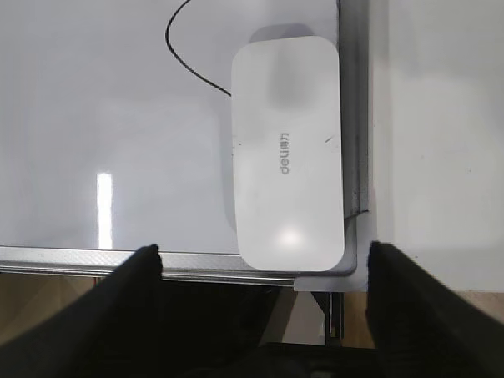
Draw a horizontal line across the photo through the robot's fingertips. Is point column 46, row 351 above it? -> No.
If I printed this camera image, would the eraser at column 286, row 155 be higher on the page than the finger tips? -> Yes.
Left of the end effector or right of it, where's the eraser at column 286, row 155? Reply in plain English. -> The answer is right.
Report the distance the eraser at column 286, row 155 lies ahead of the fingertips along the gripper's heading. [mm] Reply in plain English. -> About 111 millimeters along the axis.
